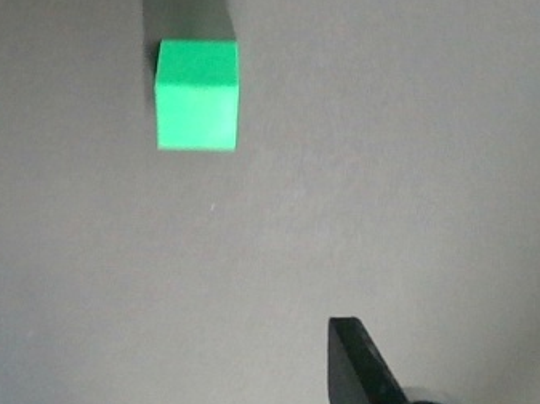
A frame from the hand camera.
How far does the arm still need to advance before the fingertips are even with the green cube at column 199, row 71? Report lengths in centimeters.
about 10.5 cm

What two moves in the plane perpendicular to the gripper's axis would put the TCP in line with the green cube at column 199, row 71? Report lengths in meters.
right: 0.015 m, up: 0.076 m

